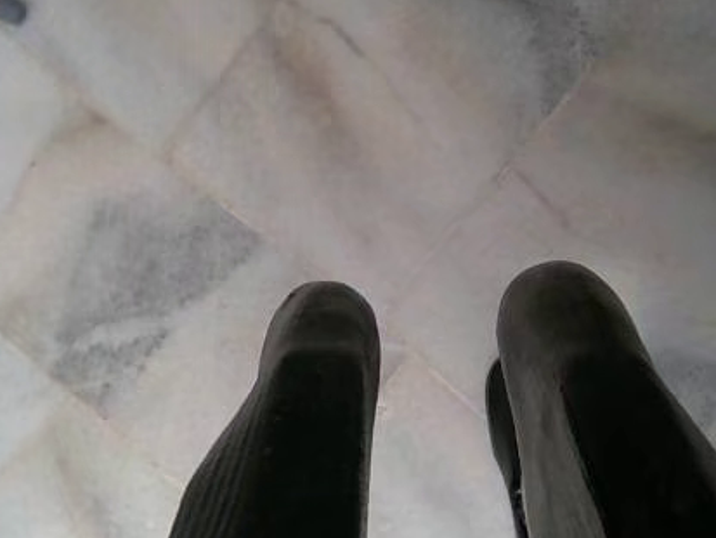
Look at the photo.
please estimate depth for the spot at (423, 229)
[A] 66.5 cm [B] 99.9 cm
A
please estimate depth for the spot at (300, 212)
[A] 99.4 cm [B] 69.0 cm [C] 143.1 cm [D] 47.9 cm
B
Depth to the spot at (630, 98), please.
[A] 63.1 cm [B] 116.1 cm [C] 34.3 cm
A
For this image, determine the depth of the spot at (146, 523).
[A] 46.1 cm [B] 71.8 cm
B
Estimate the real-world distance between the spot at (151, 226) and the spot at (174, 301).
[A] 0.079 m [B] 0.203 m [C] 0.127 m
A
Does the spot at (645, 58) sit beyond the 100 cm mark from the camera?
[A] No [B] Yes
A
